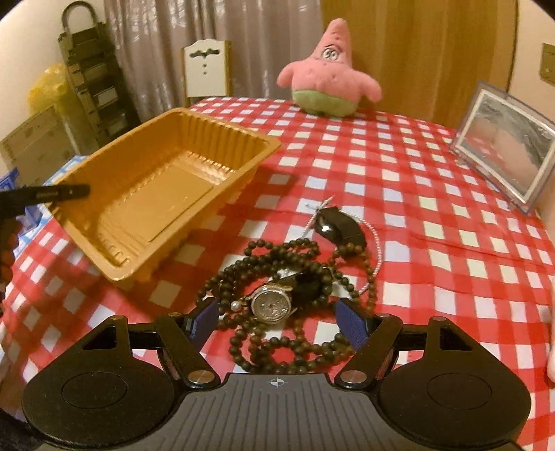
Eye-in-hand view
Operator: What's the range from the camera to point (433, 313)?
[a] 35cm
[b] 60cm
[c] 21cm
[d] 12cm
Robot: c
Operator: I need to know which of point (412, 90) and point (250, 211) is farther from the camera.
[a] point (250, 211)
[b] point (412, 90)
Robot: b
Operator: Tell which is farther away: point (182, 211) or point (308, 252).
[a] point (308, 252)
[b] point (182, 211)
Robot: b
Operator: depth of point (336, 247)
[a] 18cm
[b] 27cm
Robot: b
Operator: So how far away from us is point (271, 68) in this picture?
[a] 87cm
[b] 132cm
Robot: b
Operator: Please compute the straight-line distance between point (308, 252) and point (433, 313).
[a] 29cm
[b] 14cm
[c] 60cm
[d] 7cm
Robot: b
